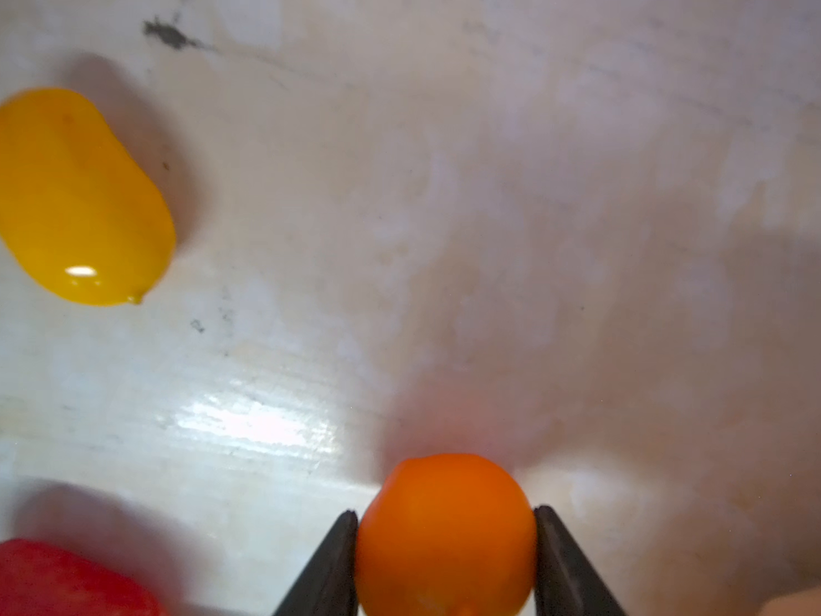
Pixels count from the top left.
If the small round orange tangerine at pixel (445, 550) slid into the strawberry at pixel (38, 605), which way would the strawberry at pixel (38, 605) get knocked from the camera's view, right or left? left
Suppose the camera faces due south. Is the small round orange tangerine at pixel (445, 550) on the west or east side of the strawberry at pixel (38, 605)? west
